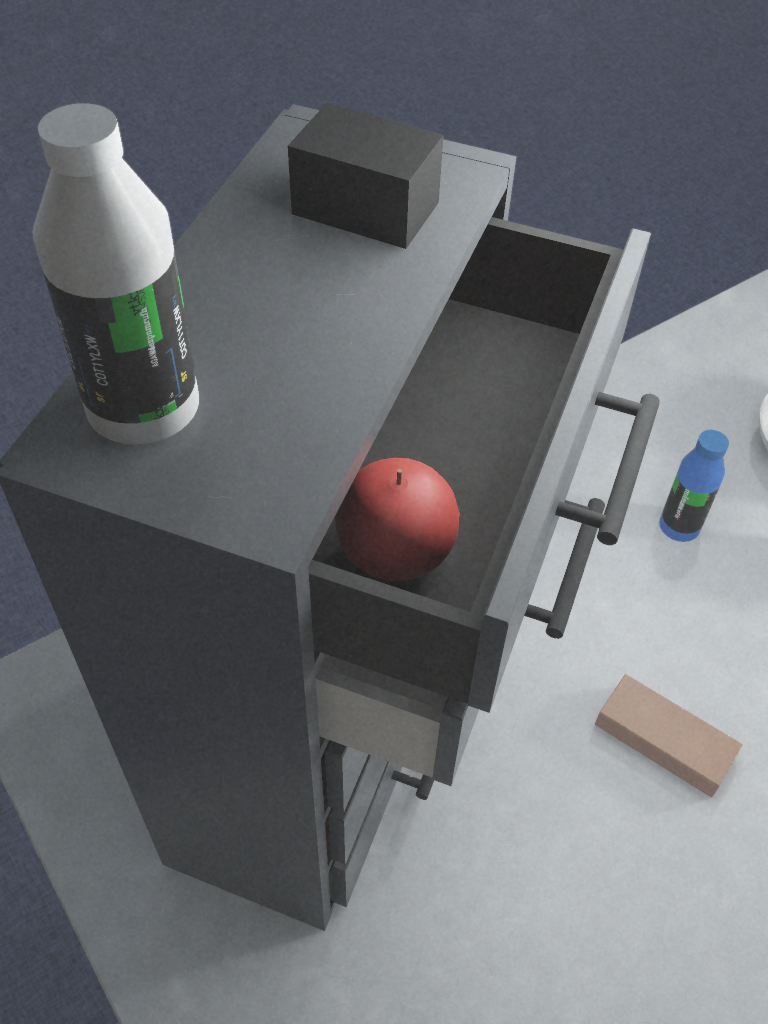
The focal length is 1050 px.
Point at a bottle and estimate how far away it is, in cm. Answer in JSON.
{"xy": [695, 487], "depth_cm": 107.4}
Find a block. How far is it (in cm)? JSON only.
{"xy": [365, 174], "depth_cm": 57.8}
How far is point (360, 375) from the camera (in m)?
0.541
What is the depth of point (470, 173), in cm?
65.1
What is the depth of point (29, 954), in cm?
172.1
